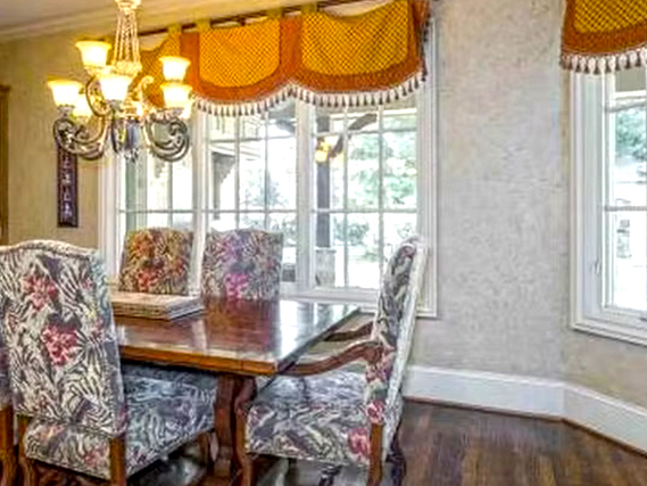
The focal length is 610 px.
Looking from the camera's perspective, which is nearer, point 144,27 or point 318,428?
point 318,428

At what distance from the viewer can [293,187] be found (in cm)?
418

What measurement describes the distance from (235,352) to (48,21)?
3.96 meters

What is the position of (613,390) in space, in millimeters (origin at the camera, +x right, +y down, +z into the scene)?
(1467, 745, 3255)

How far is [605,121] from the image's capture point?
10.7 feet

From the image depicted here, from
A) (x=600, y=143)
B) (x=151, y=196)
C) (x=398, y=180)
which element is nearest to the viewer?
(x=600, y=143)

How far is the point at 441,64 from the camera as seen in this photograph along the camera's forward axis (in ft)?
12.1

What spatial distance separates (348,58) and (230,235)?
1344mm

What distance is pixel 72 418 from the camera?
2.02 metres

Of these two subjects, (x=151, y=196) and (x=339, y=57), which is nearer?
(x=339, y=57)

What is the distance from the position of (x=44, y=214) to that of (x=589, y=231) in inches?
159

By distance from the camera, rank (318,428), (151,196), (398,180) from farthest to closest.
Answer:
1. (151,196)
2. (398,180)
3. (318,428)

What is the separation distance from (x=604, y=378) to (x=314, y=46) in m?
2.52

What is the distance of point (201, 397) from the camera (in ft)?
7.97

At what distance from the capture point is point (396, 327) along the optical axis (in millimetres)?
2084

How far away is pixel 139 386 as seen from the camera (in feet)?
7.91

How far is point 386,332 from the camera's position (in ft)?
6.80

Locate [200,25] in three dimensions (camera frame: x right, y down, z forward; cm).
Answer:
(-86, -152, 417)

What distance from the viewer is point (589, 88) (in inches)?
129

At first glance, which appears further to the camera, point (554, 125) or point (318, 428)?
point (554, 125)

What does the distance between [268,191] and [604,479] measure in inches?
102

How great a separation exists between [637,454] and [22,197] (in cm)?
468

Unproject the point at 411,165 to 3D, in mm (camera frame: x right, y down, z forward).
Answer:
(544, -491, 3867)
